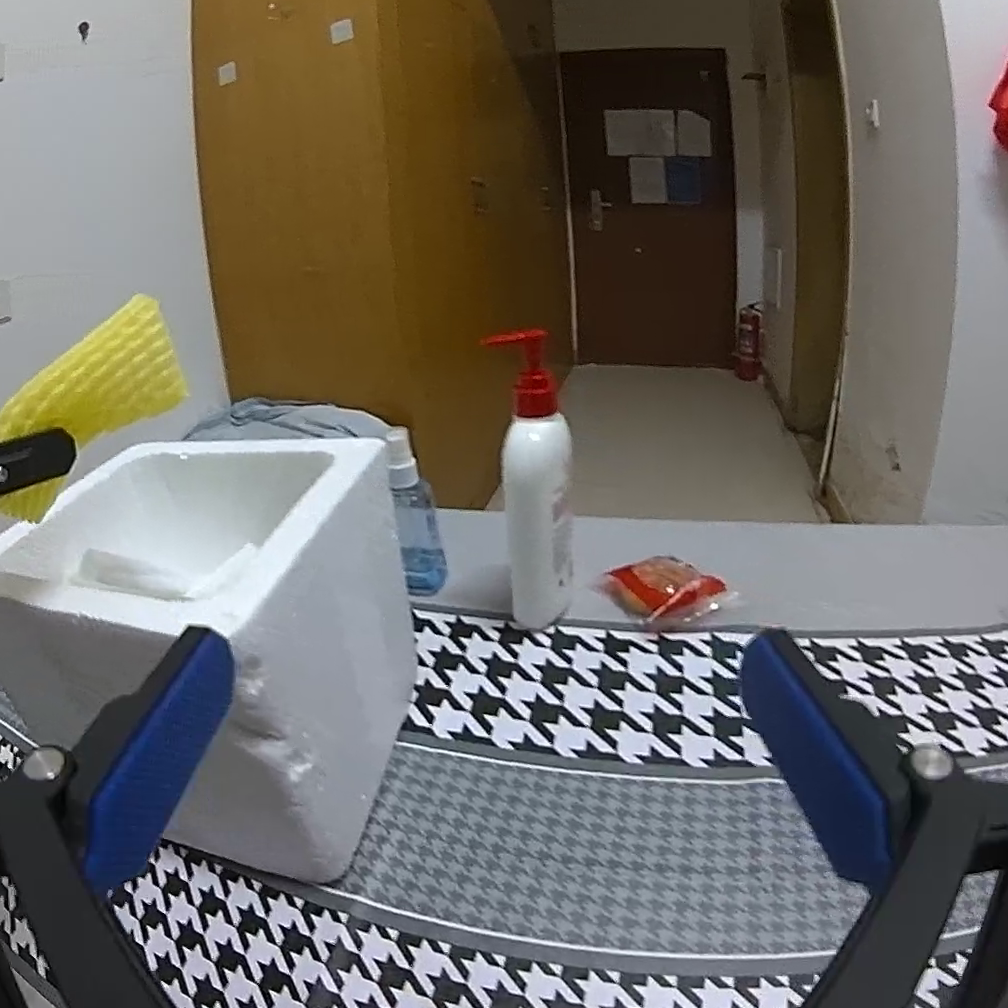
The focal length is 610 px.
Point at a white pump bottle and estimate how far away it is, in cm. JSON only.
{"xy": [540, 516], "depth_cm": 38.1}
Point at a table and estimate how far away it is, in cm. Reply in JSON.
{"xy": [585, 826], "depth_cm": 26.0}
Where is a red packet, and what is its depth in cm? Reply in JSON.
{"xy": [670, 588], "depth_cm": 40.3}
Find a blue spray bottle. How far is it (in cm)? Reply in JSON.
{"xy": [415, 526], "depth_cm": 45.1}
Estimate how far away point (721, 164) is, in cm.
321.4
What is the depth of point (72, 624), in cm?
18.2
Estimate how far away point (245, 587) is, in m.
0.20
